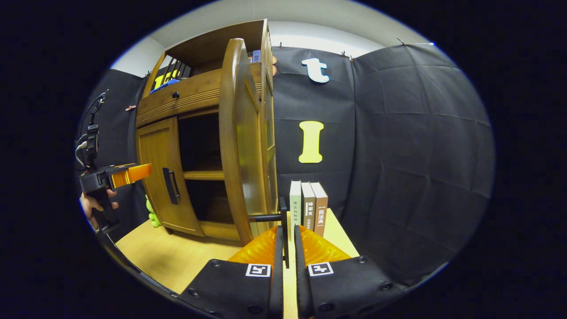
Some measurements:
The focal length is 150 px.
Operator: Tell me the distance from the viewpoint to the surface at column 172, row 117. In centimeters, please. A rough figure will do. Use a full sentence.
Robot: Relative to the camera, the surface at column 172, row 117 sits at a depth of 34 centimeters.
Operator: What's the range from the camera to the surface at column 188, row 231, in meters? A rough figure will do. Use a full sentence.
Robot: The surface at column 188, row 231 has a depth from the camera of 0.44 meters.
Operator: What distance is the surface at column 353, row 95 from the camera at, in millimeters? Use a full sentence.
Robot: The surface at column 353, row 95 appears at a camera distance of 924 millimeters.
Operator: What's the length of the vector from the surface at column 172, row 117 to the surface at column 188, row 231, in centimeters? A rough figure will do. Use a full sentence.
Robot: The Euclidean distance from the surface at column 172, row 117 to the surface at column 188, row 231 measures 52 centimeters.
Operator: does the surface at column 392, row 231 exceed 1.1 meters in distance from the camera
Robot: nope
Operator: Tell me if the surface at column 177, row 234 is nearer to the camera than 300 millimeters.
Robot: nope
